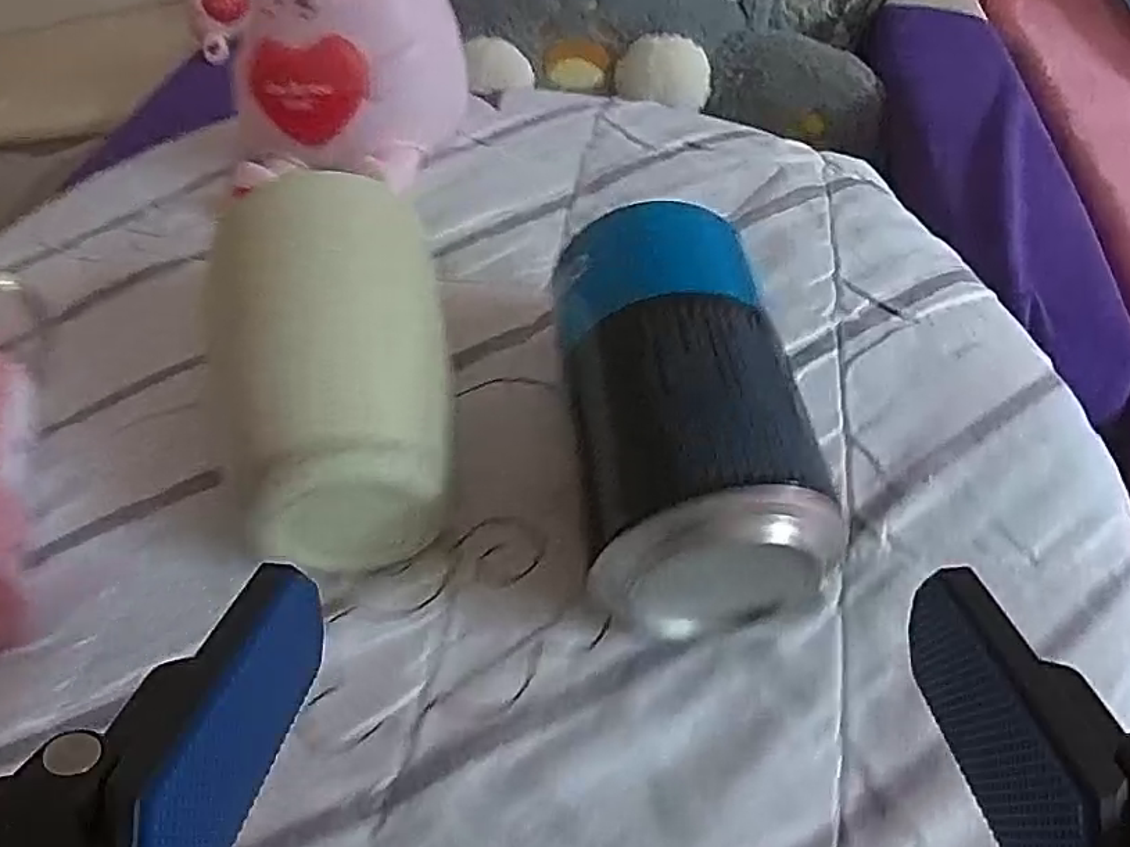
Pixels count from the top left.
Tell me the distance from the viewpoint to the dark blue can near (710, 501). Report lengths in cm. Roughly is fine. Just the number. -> 18
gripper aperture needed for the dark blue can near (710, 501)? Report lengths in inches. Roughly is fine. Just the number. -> 2
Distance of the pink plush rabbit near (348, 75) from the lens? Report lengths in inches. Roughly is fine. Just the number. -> 13
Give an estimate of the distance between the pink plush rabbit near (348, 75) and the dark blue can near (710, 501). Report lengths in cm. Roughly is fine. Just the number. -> 26
